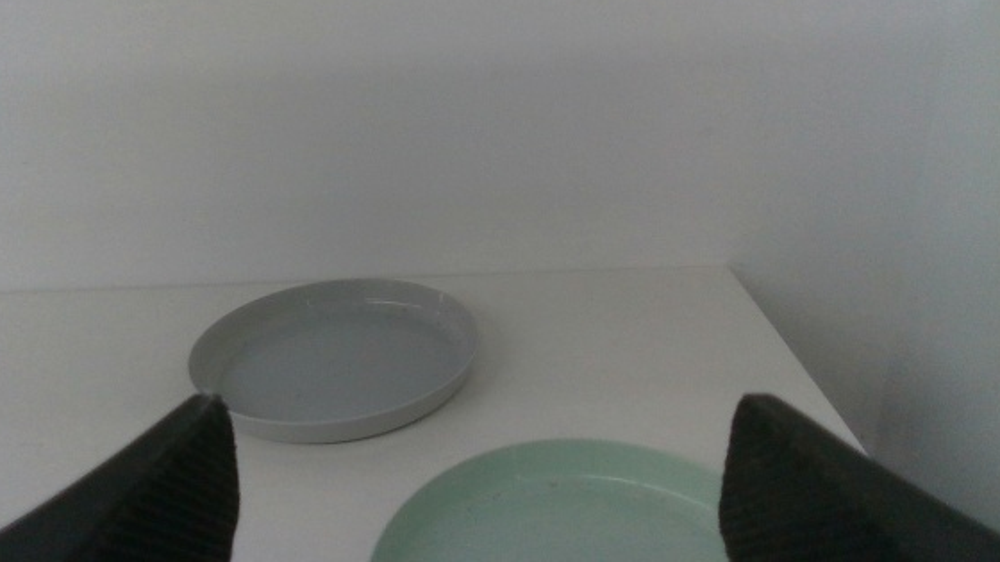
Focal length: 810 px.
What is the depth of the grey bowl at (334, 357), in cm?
51.6
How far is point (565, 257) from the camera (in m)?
0.652
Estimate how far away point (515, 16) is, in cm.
58.1
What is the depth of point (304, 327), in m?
0.585
